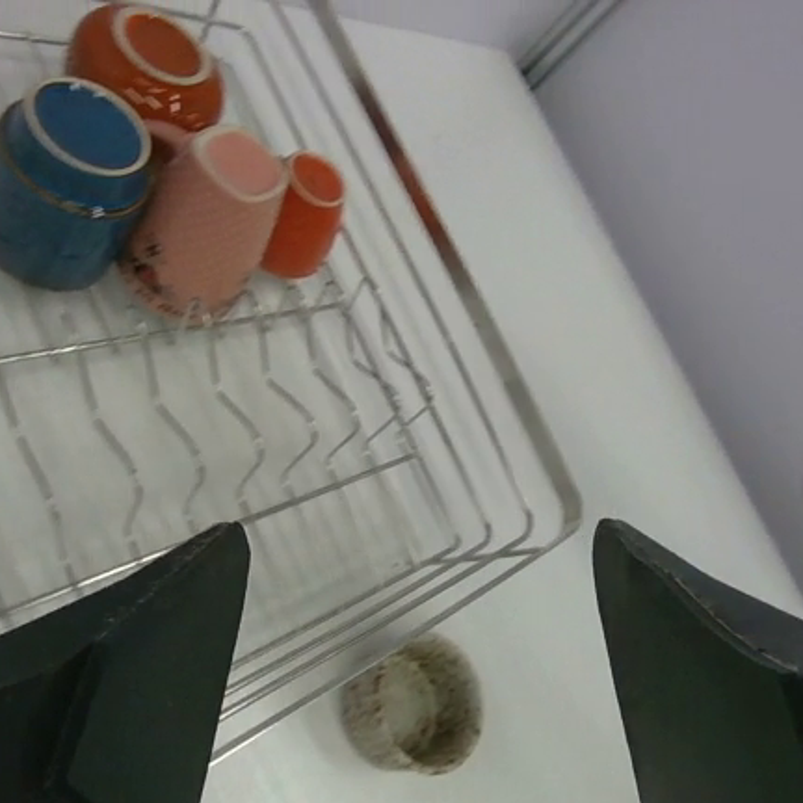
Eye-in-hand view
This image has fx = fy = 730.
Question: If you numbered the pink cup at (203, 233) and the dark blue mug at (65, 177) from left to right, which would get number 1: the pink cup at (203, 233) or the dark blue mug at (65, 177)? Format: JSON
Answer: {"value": "the dark blue mug"}

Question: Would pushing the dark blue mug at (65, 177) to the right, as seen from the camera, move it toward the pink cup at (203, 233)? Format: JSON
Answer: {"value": "yes"}

